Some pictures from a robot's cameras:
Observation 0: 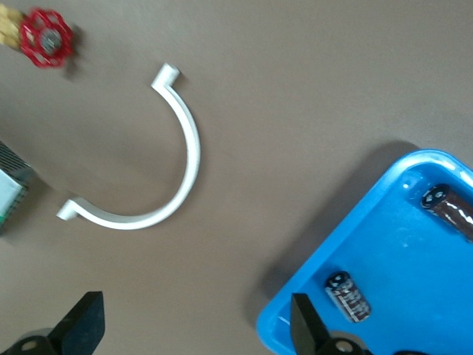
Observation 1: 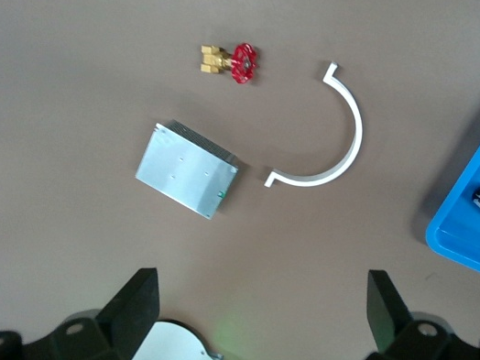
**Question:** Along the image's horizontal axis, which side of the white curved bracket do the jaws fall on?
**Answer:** Left

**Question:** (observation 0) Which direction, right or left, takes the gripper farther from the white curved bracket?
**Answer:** Right

